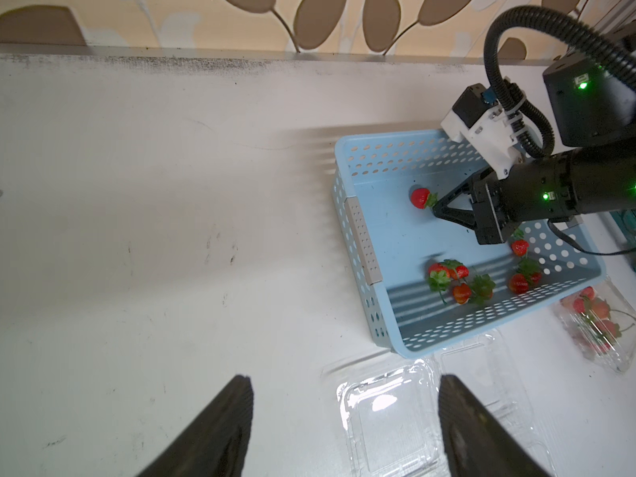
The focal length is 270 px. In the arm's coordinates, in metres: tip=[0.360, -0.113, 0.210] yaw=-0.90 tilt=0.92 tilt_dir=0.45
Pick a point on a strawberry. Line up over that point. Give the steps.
Strawberry: at (423, 199)
Going straight down, the gripper lands at: (292, 371)
Gap right in the image ~ 0.159 m
Gap up in the image ~ 0.198 m
Image right, in the arm's axes = (cos(yaw), sin(yaw)) = (cos(-0.90), sin(-0.90)) = (0.622, -0.783)
Image up, in the arm's axes = (-sin(yaw), cos(yaw)) = (0.783, 0.622)
Move = gap right * image right + gap up * image up = 0.159 * (0.622, -0.783) + 0.198 * (0.783, 0.622) = (0.254, -0.001) m
Target = tip + move = (0.360, -0.113) + (0.254, -0.001) = (0.614, -0.114) m
Distance to move = sqrt(0.254**2 + (-0.001)**2) = 0.254 m
Lined up to begin with (within 0.02 m)? 0.254 >= 0.02, so no
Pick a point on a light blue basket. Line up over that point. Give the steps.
Light blue basket: at (396, 237)
Going straight down, the gripper lands at: (292, 371)
Gap right in the image ~ 0.122 m
Gap up in the image ~ 0.147 m
Image right, in the arm's axes = (cos(yaw), sin(yaw)) = (cos(-0.90), sin(-0.90)) = (0.622, -0.783)
Image up, in the arm's axes = (-sin(yaw), cos(yaw)) = (0.783, 0.622)
Move = gap right * image right + gap up * image up = 0.122 * (0.622, -0.783) + 0.147 * (0.783, 0.622) = (0.191, -0.004) m
Target = tip + move = (0.360, -0.113) + (0.191, -0.004) = (0.551, -0.117) m
Distance to move = sqrt(0.191**2 + (-0.004)**2) = 0.191 m
Lined up to begin with (within 0.02 m)? 0.191 >= 0.02, so no
